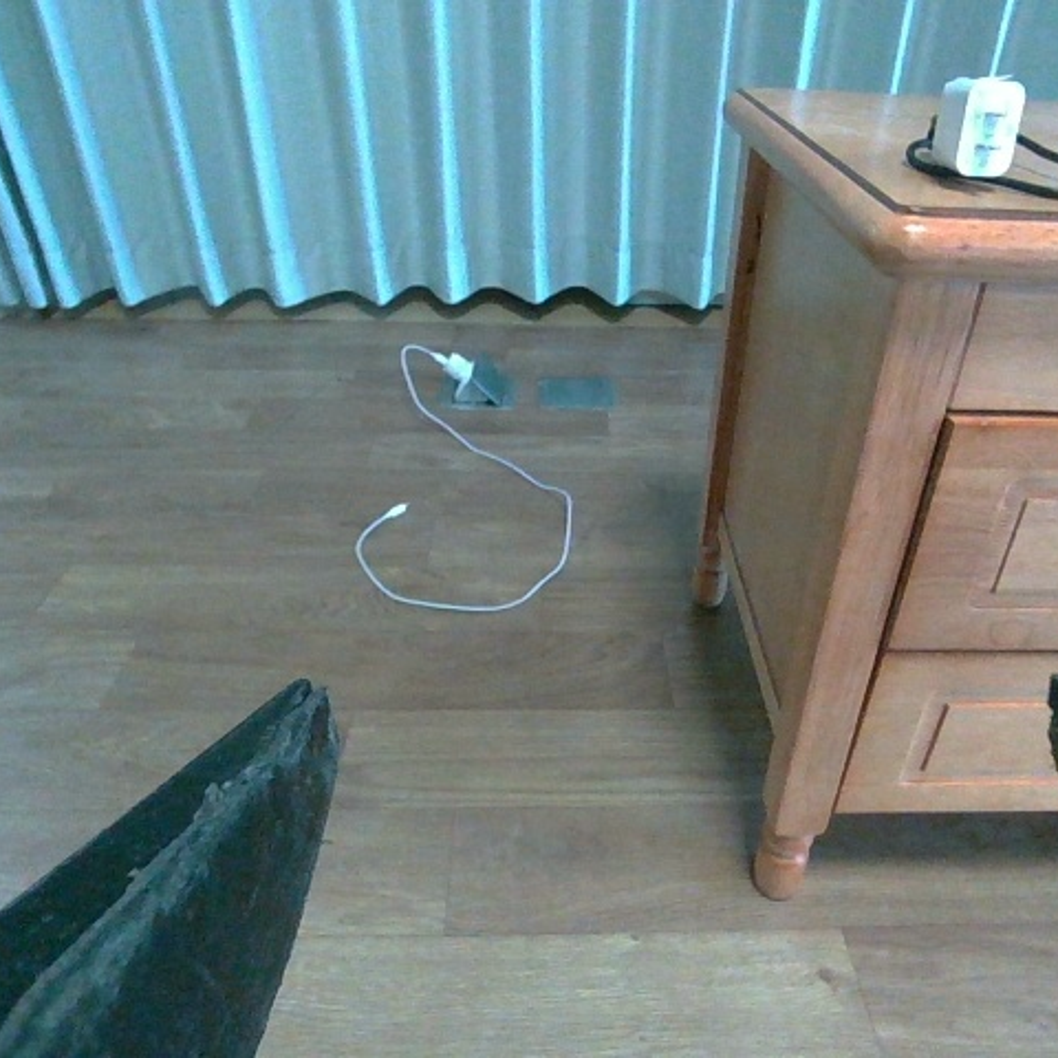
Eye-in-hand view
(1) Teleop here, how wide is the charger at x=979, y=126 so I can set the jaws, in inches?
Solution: 1.4 in
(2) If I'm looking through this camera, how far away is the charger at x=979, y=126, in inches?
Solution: 15.0 in
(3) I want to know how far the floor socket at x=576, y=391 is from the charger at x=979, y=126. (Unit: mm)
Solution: 1113 mm
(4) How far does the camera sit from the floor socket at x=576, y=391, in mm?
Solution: 1474 mm
